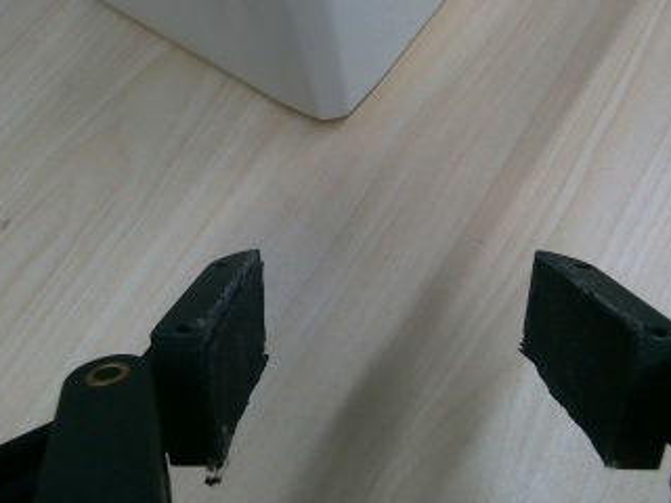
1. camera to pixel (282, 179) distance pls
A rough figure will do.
Depth: 179 mm.
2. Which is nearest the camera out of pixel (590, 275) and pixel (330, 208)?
Pixel (590, 275) is the nearer one.
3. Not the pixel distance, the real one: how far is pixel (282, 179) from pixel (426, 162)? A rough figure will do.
Somewhere around 56 mm.
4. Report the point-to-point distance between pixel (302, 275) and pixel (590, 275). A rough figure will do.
My estimate is 102 mm.
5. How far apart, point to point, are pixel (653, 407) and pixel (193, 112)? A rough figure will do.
The distance is about 185 mm.
